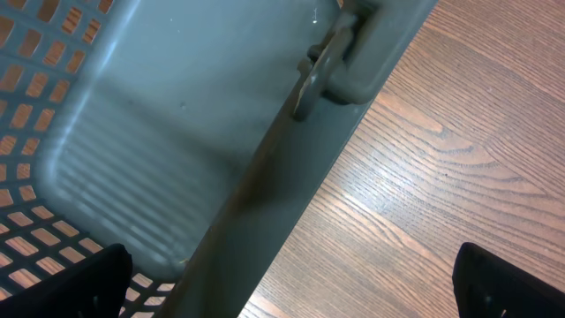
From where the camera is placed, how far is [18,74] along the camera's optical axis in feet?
0.87

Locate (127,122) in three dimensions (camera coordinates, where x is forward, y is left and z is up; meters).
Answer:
(0.329, 0.178, 0.044)

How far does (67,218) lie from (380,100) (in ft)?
1.28

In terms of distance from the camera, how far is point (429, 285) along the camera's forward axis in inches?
12.84

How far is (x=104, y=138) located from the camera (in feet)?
1.09

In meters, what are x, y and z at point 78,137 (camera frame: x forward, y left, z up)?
(0.335, 0.240, 0.027)

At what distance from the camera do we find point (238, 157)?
323 millimetres

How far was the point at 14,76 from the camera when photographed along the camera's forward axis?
263 millimetres

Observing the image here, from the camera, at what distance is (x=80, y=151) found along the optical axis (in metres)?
0.34

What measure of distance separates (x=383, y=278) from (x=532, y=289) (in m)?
0.29

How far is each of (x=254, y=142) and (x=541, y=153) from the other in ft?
1.03

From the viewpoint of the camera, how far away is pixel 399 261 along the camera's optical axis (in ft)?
1.08

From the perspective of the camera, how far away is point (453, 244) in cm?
32.2

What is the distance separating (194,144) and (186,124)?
2.5 cm

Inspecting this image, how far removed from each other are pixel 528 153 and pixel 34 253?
1.695 ft

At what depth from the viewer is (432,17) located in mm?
317

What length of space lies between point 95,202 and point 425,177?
15.21 inches

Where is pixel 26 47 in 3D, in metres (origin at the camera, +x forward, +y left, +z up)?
(0.259, 0.233, 0.103)
